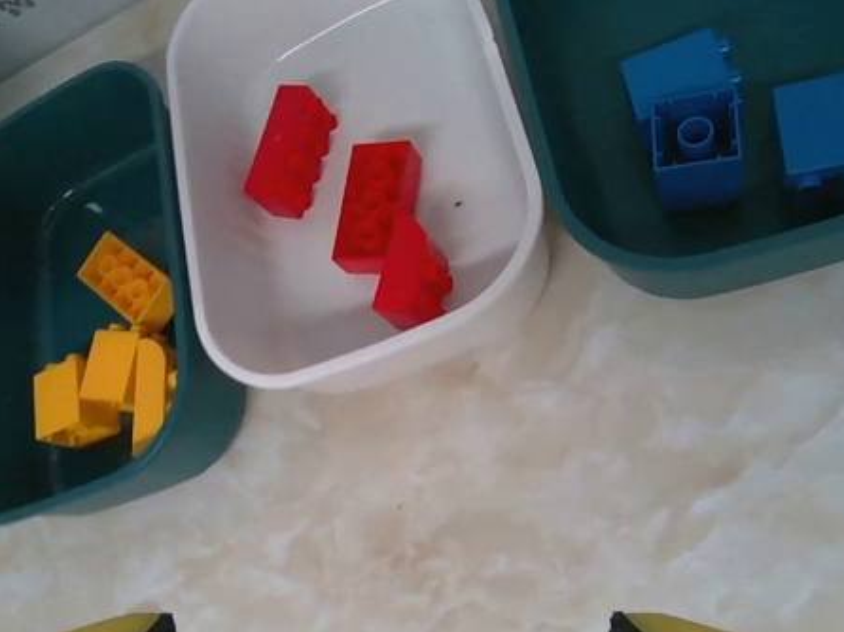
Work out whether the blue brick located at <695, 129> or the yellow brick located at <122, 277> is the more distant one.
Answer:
the yellow brick
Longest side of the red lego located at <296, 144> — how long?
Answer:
67 millimeters
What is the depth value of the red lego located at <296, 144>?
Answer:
390 millimeters
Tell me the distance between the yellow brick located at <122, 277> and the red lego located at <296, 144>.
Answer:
129 millimeters
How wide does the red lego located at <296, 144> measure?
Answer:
35 millimeters
